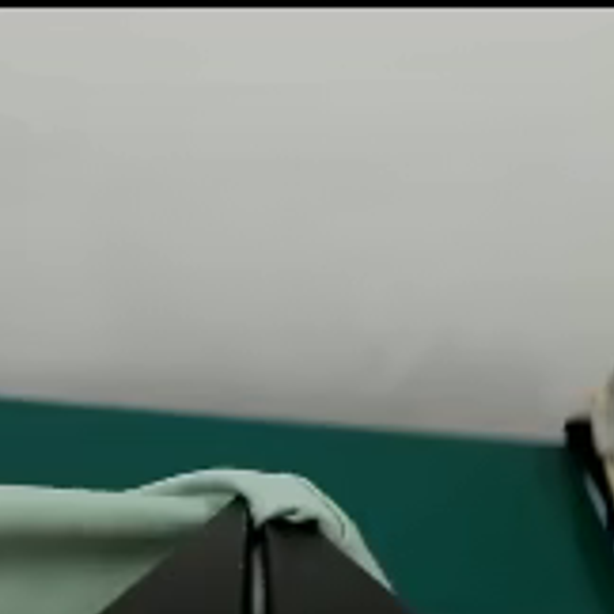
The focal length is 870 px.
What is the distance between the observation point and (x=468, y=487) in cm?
105.7

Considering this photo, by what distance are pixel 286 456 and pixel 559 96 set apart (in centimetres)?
49.5

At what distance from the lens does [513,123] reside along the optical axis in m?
0.96

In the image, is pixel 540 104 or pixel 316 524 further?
pixel 540 104

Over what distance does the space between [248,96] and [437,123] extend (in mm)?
202

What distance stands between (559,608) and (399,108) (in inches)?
21.45

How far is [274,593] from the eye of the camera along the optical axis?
0.379 ft

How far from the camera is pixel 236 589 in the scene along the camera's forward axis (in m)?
0.12

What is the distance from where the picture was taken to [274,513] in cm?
14.5

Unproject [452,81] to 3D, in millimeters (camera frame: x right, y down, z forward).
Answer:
(148, -231, 937)

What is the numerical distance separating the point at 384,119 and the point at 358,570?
863 mm

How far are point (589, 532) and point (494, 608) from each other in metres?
0.18

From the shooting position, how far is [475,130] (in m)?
0.96

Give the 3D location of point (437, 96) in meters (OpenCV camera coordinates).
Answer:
(0.134, -0.217, 0.943)

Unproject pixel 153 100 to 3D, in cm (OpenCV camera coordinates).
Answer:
(-16.1, -21.7, 91.8)

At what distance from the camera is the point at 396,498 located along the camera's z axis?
1018 millimetres

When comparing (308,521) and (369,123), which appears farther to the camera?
(369,123)

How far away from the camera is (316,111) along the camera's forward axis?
93.9 centimetres

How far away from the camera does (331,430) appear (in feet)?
3.64
